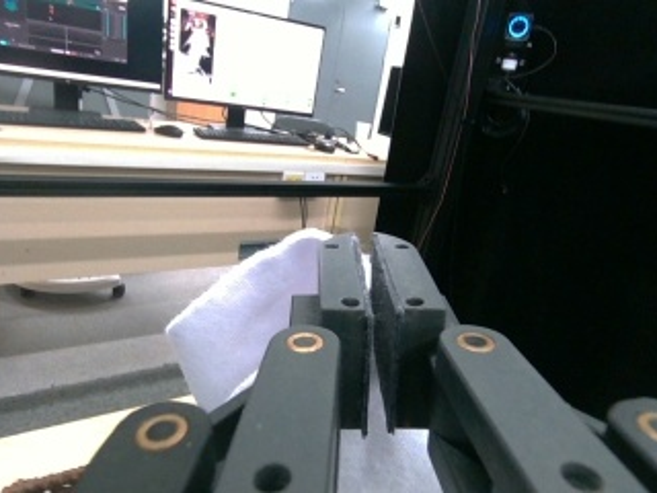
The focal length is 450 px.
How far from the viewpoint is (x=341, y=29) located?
197.32 inches

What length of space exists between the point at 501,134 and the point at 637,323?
68.0 cm

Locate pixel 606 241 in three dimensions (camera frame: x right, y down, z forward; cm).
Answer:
(77.5, -1.4, 125.7)

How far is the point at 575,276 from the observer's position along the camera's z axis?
1337 mm

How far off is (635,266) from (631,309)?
118mm

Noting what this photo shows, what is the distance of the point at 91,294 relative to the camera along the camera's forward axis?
6.195 ft

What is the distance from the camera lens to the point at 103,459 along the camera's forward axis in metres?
0.050

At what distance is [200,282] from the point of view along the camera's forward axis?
7.072 ft

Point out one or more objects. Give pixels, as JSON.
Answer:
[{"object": "white sock", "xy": [241, 317]}]

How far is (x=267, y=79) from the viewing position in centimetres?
179.1

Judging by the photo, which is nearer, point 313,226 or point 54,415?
point 54,415

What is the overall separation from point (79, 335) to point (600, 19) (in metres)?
1.942

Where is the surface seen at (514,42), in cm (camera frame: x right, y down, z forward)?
(56.4, -62.2, 136.2)

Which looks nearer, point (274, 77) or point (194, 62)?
point (194, 62)

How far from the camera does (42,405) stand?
127.0 cm

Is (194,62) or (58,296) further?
(58,296)

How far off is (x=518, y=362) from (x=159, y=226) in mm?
1483

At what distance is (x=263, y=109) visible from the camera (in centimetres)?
184.0
